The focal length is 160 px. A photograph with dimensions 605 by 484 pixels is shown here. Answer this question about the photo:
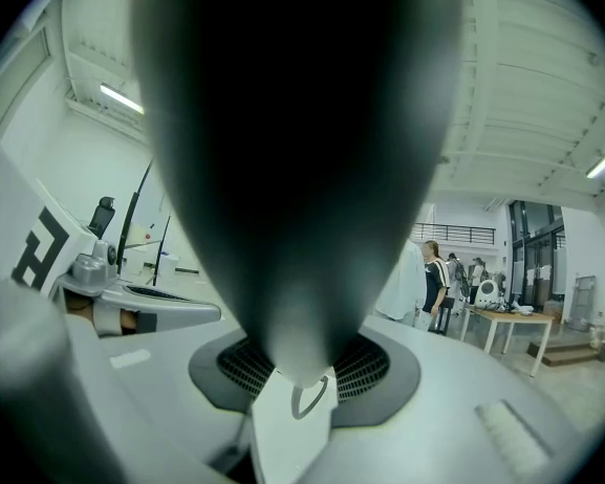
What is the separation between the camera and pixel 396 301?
1.212 m

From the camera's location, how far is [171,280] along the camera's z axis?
2.794m

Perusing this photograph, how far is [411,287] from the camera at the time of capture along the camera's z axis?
1195mm

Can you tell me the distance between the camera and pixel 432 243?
5.456ft

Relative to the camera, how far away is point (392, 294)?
48.97 inches
